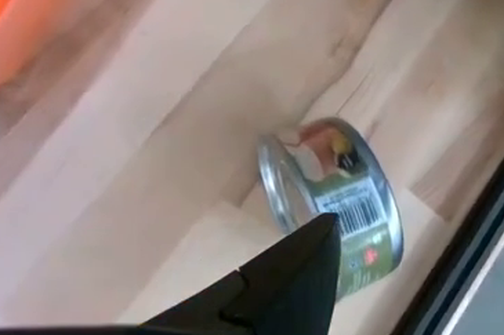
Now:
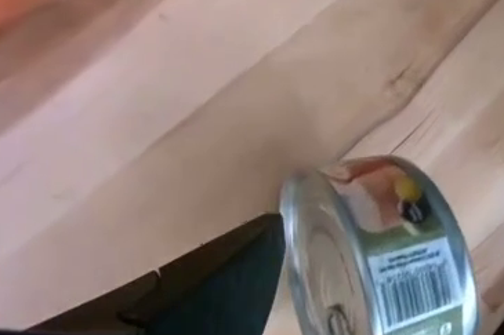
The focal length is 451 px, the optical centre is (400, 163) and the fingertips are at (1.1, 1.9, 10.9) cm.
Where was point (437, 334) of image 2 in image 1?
[370, 242]
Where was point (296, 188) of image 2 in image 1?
[268, 149]
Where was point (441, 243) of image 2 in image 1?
[367, 181]
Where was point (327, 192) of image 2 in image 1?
[284, 154]
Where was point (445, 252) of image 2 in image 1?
[371, 187]
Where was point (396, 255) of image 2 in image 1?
[335, 194]
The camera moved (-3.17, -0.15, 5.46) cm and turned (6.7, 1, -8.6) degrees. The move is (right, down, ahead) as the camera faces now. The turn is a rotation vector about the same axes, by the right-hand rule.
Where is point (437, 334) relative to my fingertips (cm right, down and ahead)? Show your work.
Same point in image 1: (370, 242)
Lens distortion: small
With the camera's turn undone = (370, 242) rotated by (-6.7, -1, 8.6) degrees = (345, 292)
Shift in x = 345 − 437 = -92 px
Pixels from centre = 345 − 400 = -55 px
Depth = (focal length × move right − pixels from centre × move ahead) / shift = (451 × (-3.17) − (-55) × 5.46) / (-92) = (-1429.67 − (-300.3)) / (-92) = -1129.37 / (-92) = 12.3 cm
Right of the camera = (x − centre x) × depth / focal length = (437 − 400) × 12.3 / 451 = 1.0 cm
Down from the camera = (y − centre y) × depth / focal length = (334 − 163) × 12.3 / 451 = 4.7 cm
From the fingertips = (right, down, depth) − fingertips = (1.0, 4.7, 12.3) − (1.1, 1.9, 10.9) = (-0.1, 2.8, 1.4) cm
If I closed now, would that point be between the fingertips? no
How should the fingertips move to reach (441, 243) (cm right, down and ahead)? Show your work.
Same point in image 1: (367, 181)
Lens distortion: small
With the camera's turn undone = (367, 181) rotated by (-6.7, -1, 8.6) degrees = (352, 228)
Shift in x = 352 − 441 = -89 px
Pixels from centre = 352 − 400 = -48 px
Depth = (focal length × move right − pixels from centre × move ahead) / shift = (451 × (-3.17) − (-48) × 5.46) / (-89) = (-1429.67 − (-262.08)) / (-89) = -1167.59 / (-89) = 13.1 cm
Right of the camera = (x − centre x) × depth / focal length = (441 − 400) × 13.1 / 451 = 1.2 cm
Down from the camera = (y − centre y) × depth / focal length = (243 − 163) × 13.1 / 451 = 2.3 cm
From the fingertips = (right, down, depth) − fingertips = (1.2, 2.3, 13.1) − (1.1, 1.9, 10.9) = (0.1, 0.4, 2.2) cm
If I closed now, would that point be between the fingertips? no
